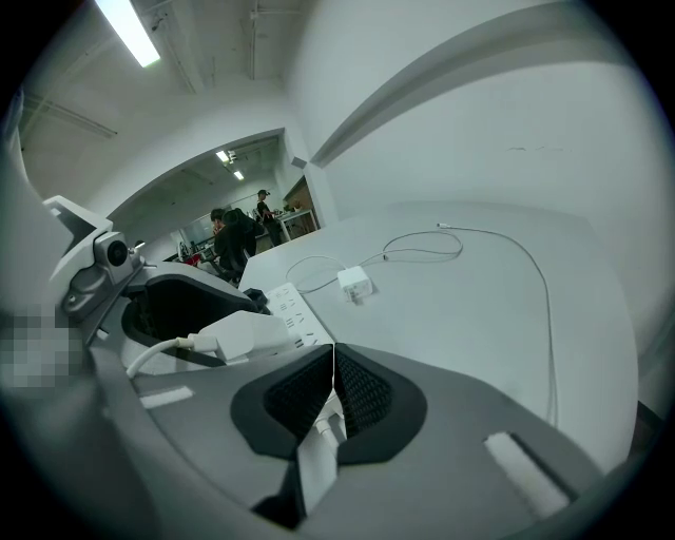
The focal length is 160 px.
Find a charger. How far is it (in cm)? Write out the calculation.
Position in the image: (354, 282)
Endpoints: (341, 288), (368, 277)
Apparent size = sqrt((368 - 341)^2 + (288 - 277)^2) = 29 px
True size ≈ 4.4 cm
Depth = focal length * true size / apparent size = 160 * 4.4 / 29 = 24.3 cm
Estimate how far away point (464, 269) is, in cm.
22.3
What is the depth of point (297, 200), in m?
4.328
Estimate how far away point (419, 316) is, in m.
0.178
